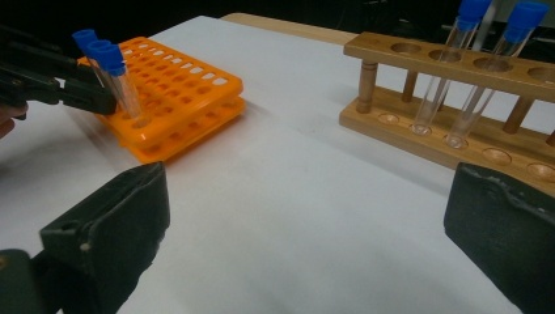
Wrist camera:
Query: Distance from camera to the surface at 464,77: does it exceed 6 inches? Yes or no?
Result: yes
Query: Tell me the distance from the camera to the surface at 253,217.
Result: 8.9 inches
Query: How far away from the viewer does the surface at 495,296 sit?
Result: 6.5 inches
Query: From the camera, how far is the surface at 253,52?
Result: 17.9 inches
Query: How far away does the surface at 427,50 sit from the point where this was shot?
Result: 8.5 inches
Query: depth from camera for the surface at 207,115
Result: 11.6 inches
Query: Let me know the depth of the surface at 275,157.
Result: 10.7 inches
